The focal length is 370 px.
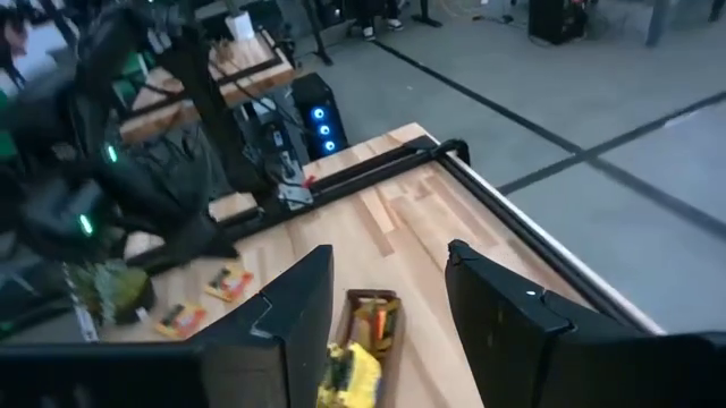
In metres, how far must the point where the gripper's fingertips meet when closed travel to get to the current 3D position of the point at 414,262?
0.51

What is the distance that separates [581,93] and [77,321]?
2.92 metres

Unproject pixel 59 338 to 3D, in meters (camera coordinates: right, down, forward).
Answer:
(-0.556, 0.254, 0.673)

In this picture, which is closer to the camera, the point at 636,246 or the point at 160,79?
the point at 636,246

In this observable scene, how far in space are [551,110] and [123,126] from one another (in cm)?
247.9

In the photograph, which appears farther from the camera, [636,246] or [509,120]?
[509,120]

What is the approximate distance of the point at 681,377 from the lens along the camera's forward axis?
39 mm

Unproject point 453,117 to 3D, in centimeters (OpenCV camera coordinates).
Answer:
(67.3, -61.2, 269.5)

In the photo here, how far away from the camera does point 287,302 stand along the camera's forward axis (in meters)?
0.07

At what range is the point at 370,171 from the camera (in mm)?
826

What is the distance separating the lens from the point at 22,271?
2.25m

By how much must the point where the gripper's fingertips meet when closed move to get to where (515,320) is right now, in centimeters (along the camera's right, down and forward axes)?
(1.9, 0.4, -4.0)

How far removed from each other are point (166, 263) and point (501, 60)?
3303mm

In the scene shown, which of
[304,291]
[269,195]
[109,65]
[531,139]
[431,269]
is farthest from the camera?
[531,139]

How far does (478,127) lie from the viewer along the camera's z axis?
2.52 metres

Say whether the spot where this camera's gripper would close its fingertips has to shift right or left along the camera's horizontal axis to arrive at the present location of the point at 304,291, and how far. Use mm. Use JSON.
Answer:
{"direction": "left", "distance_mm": 22}

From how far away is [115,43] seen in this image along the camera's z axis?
417 mm

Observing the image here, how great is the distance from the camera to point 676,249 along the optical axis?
145.7 centimetres

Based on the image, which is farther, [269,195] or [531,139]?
[531,139]

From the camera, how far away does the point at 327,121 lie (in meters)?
2.35

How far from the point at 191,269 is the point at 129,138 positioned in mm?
1102

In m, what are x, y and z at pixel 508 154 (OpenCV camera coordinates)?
(0.882, -0.276, 2.199)

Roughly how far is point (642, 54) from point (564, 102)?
0.86m

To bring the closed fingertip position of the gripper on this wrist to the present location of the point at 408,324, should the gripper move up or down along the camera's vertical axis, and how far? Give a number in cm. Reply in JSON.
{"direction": "down", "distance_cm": 15.7}

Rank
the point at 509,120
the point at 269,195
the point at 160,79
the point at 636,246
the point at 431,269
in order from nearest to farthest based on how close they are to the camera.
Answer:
the point at 431,269
the point at 269,195
the point at 636,246
the point at 160,79
the point at 509,120

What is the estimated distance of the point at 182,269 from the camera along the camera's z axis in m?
0.74

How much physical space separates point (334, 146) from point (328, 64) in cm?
234.9
